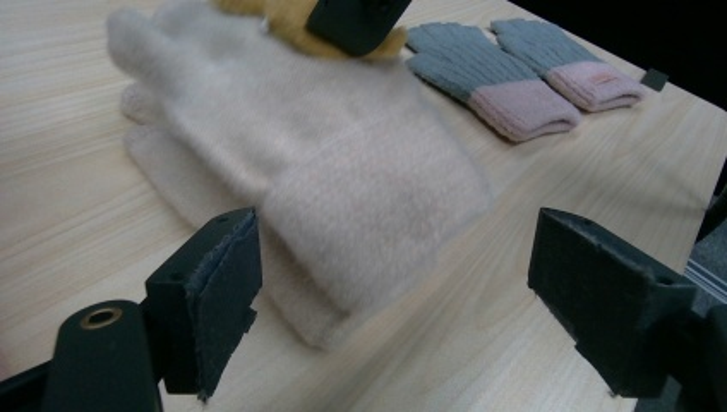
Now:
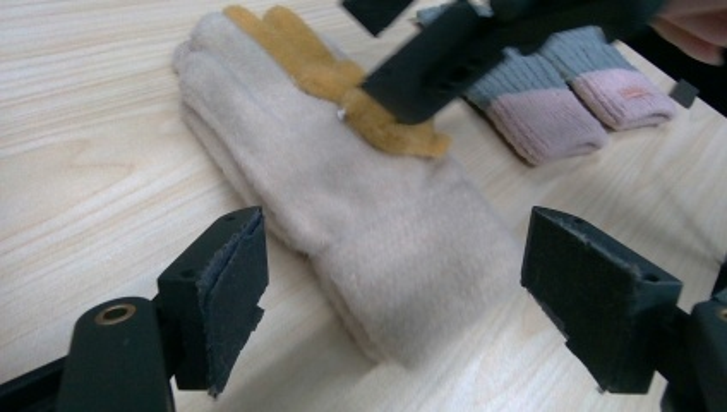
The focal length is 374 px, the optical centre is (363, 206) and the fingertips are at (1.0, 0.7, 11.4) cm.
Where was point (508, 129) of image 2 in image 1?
[488, 114]
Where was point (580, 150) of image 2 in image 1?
[556, 127]
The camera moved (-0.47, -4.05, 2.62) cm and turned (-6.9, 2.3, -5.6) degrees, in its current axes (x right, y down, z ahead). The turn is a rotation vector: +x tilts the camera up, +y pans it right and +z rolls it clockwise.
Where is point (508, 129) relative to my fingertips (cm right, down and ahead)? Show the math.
Same point in image 1: (488, 114)
Lens distortion: small
Corrected for the turn = (488, 114) rotated by (6.9, -2.3, 5.6) degrees = (486, 79)
Disparity in y = 79 - 129 = -50 px
Pixels from centre = 79 - 206 = -127 px
Depth = (focal length * move down - pixels from centre * move ahead) / disparity = (374 * (-4.05) - (-127) * 2.62) / (-50) = (-1514.7 - (-332.74)) / (-50) = -1181.96 / (-50) = 23.6 cm
Right of the camera = (x - centre x) * depth / focal length = (508 - 363) * 23.6 / 374 = 9.1 cm
Down from the camera = (y - centre y) * depth / focal length = (129 - 206) * 23.6 / 374 = -4.9 cm
From the fingertips = (right, down, depth) - fingertips = (9.1, -4.9, 23.6) - (1.0, 0.7, 11.4) = (8.1, -5.6, 12.2) cm
Between the fingers? no
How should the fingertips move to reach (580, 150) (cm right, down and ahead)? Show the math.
Same point in image 1: (556, 127)
Lens distortion: small
Corrected for the turn = (556, 127) rotated by (6.9, -2.3, 5.6) degrees = (552, 100)
Disparity in y = 100 - 150 = -50 px
Pixels from centre = 100 - 206 = -106 px
Depth = (focal length * move down - pixels from centre * move ahead) / disparity = (374 * (-4.05) - (-106) * 2.62) / (-50) = (-1514.7 - (-277.72)) / (-50) = -1236.98 / (-50) = 24.7 cm
Right of the camera = (x - centre x) * depth / focal length = (580 - 363) * 24.7 / 374 = 14.3 cm
Down from the camera = (y - centre y) * depth / focal length = (150 - 206) * 24.7 / 374 = -3.7 cm
From the fingertips = (right, down, depth) - fingertips = (14.3, -3.7, 24.7) - (1.0, 0.7, 11.4) = (13.3, -4.4, 13.3) cm
Between the fingers? no
